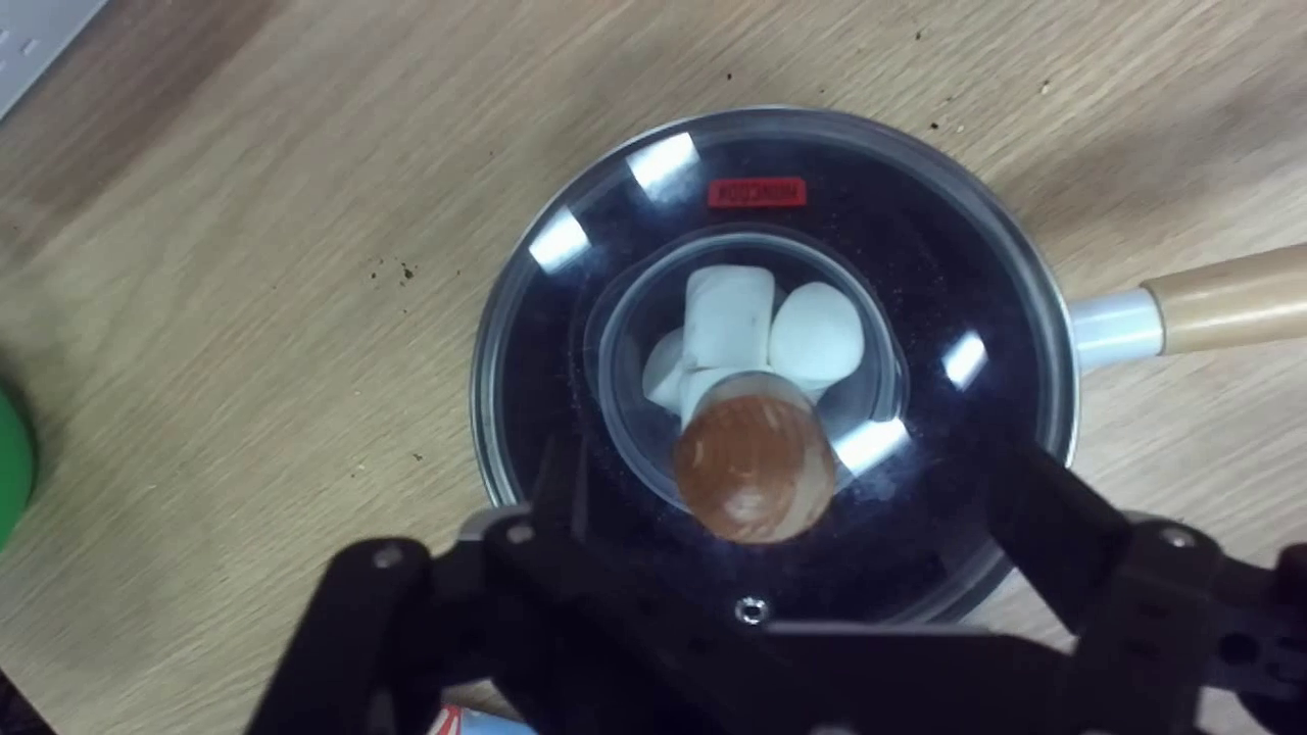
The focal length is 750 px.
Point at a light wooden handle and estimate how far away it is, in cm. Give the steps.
Position in the image: (1235, 305)
Endpoints: (1223, 262), (1240, 344)
Apparent size = sqrt((1240 - 1223)**2 + (344 - 262)**2) = 84 px
Actual size ~ 2.2 cm
Depth = focal length * actual size / apparent size = 750 * 2.2 / 84 = 19.6 cm
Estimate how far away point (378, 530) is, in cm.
33.6
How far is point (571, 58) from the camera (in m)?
0.283
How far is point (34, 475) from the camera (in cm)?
35.2
